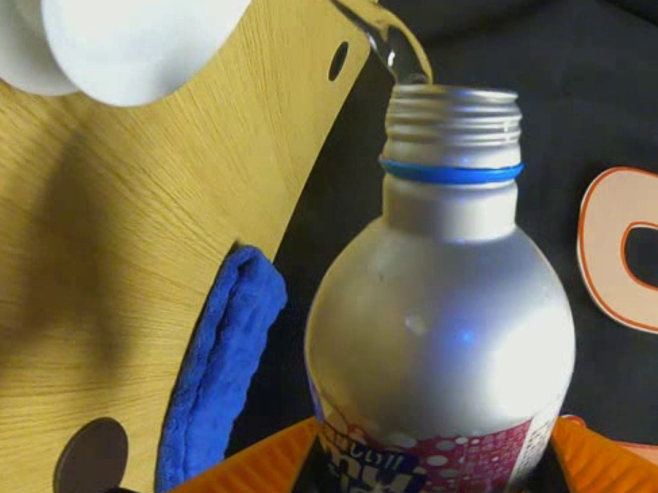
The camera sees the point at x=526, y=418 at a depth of 3 in.
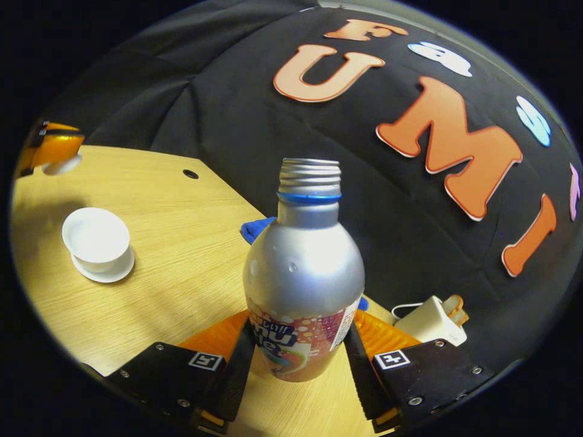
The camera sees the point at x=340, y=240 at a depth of 3 in.
